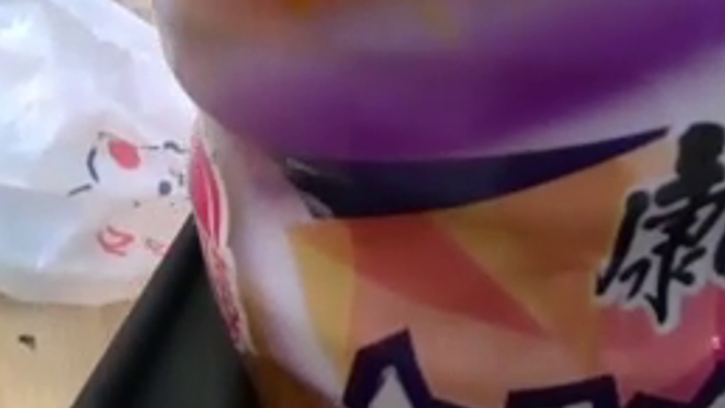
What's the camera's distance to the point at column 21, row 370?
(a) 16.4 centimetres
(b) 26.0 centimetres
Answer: b
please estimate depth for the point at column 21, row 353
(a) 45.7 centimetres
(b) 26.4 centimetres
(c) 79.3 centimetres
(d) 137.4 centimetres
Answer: b
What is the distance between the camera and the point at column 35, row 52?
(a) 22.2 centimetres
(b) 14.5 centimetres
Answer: a
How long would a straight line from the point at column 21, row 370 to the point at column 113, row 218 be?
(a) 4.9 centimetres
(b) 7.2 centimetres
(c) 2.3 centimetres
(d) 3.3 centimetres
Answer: a
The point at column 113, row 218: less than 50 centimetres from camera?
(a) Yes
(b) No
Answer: a
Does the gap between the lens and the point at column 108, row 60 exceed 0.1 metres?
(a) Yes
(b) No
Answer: a
